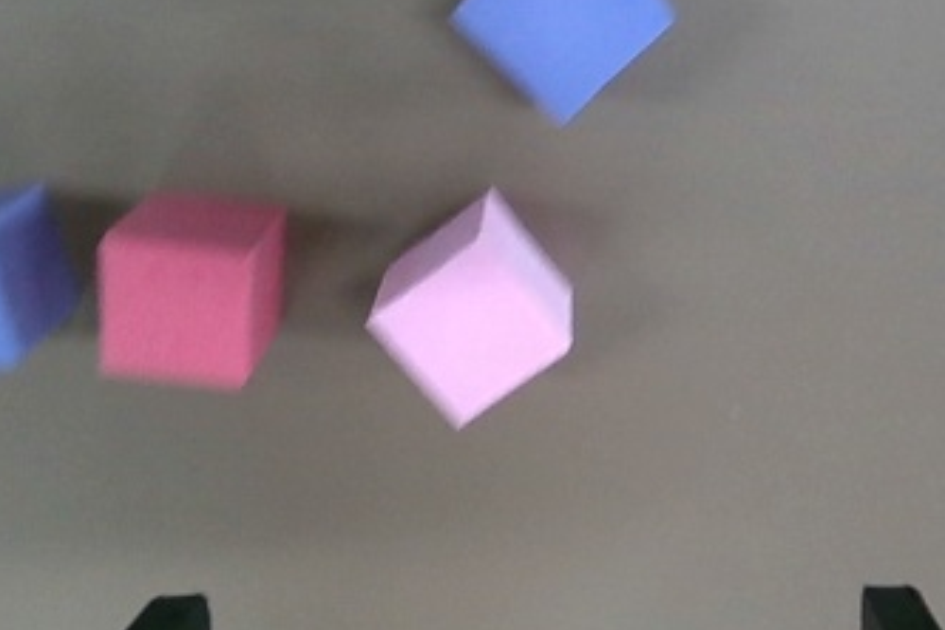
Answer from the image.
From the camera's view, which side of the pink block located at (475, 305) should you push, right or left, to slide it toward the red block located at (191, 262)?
right
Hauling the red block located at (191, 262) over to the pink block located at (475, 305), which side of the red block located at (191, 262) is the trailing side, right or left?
left
